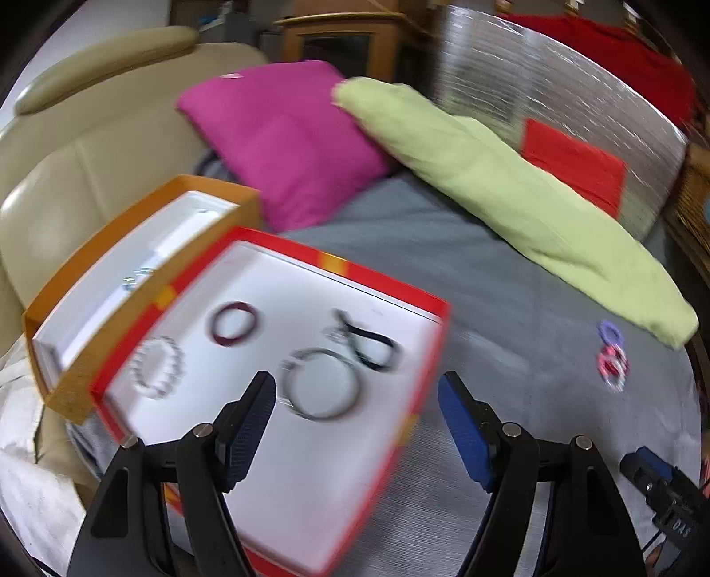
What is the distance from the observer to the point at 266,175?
333 millimetres

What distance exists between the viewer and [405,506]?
155 mm

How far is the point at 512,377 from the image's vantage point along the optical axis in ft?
0.770

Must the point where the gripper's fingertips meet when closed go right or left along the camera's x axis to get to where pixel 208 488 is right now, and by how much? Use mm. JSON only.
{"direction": "left", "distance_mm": 34}

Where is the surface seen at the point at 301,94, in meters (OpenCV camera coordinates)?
(-0.090, -0.354, 0.353)

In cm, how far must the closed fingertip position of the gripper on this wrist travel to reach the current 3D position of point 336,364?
9.6

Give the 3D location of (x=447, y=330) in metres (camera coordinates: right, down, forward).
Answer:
(0.095, 0.026, 0.265)

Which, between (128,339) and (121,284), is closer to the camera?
(128,339)

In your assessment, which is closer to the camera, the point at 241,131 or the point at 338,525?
the point at 338,525

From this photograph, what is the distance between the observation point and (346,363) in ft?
0.741

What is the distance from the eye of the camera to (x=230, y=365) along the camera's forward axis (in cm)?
21.8

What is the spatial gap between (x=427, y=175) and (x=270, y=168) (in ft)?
0.763

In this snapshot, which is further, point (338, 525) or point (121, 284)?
point (121, 284)

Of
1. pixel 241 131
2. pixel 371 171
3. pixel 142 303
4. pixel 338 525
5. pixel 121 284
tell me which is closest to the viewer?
pixel 338 525

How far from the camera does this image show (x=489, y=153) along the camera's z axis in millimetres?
339

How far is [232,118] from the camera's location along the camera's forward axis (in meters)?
0.316

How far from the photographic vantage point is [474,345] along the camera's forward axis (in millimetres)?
256

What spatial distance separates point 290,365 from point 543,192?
458 millimetres

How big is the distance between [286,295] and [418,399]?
0.163 metres

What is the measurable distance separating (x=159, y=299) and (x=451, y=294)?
323 mm

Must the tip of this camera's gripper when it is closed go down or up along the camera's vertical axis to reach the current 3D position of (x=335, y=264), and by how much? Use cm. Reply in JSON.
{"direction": "up", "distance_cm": 7.5}

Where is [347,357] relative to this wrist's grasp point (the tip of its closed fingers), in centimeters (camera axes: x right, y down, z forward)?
(-0.6, 1.0, 10.0)

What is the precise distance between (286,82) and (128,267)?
1.325ft

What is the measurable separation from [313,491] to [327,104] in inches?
19.88

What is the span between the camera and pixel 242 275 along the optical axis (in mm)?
287

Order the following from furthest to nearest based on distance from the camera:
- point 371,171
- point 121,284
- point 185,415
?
point 371,171, point 121,284, point 185,415

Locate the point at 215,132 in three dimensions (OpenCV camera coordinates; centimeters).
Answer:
(-21.8, -27.0, 32.5)
